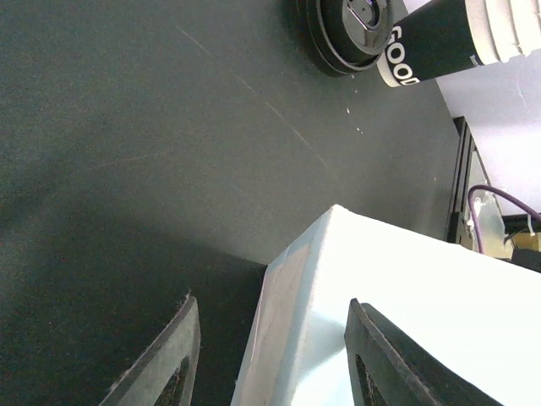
Q1. I need the distance from the fingertips to the black lid.
A) 22.9 cm
B) 95.1 cm
C) 46.7 cm
D) 193.8 cm
A1. A

